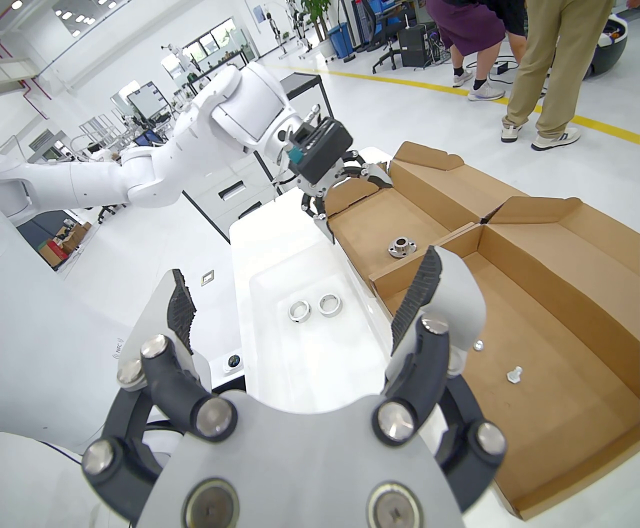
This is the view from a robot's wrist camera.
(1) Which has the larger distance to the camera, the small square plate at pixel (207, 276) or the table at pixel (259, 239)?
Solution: The small square plate
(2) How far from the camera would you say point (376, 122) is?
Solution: 2.41 m
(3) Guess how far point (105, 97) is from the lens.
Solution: 4.66 m
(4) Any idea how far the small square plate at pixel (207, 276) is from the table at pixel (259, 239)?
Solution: 1.29 m
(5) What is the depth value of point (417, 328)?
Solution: 0.08 m
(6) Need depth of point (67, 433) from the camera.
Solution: 0.33 m
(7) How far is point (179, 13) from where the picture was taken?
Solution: 4.33 m
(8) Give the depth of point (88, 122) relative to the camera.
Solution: 4.62 m
